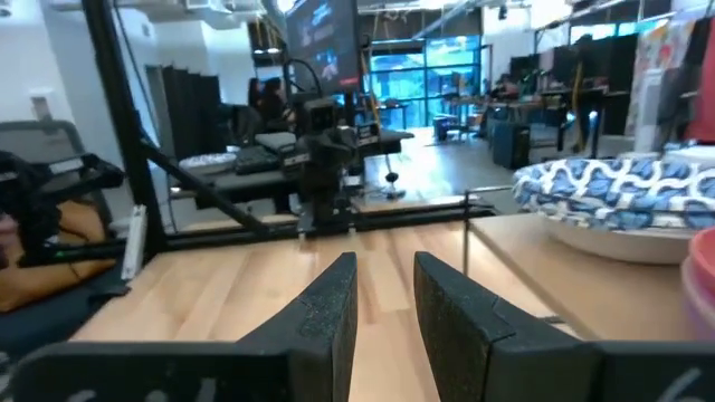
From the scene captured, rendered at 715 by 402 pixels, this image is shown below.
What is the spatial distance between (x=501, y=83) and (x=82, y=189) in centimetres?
571.6

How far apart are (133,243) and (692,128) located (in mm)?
5771

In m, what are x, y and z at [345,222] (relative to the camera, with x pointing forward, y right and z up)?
(0.795, -0.021, -0.042)

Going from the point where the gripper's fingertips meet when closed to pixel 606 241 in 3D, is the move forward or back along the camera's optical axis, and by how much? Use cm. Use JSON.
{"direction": "forward", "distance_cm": 16.6}

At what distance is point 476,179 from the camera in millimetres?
4105

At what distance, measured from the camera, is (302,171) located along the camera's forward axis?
605mm

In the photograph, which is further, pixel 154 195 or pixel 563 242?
pixel 154 195

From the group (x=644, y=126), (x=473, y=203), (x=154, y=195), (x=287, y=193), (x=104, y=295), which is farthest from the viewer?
(x=644, y=126)

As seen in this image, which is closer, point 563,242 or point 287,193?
point 563,242

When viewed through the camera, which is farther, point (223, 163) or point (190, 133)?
point (190, 133)

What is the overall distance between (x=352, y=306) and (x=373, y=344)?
37.7 centimetres

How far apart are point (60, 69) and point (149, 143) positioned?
350.0cm

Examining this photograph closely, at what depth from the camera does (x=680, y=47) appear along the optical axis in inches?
167.46

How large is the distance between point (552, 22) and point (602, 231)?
239.78 inches

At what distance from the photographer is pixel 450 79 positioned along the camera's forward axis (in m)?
5.541

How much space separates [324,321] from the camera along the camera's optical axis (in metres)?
0.066

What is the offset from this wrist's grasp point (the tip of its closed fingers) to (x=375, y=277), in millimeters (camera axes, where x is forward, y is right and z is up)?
(481, 22, -101)

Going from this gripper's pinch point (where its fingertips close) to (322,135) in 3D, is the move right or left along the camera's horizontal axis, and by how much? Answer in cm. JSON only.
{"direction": "left", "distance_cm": 6.5}

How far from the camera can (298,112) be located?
2.112 ft

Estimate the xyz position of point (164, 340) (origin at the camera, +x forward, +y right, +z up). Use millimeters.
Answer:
(481, -254, -182)

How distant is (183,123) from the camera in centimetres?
435.1

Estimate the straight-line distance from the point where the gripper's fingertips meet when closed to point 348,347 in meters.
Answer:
0.033

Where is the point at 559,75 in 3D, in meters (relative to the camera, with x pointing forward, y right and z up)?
(4.698, 2.649, 1.669)

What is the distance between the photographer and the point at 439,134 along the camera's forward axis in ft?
18.496

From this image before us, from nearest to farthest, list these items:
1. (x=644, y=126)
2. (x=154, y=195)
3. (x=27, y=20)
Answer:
(x=154, y=195)
(x=27, y=20)
(x=644, y=126)

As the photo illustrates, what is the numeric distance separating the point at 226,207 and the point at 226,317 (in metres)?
0.296

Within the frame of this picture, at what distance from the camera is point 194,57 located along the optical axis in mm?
4776
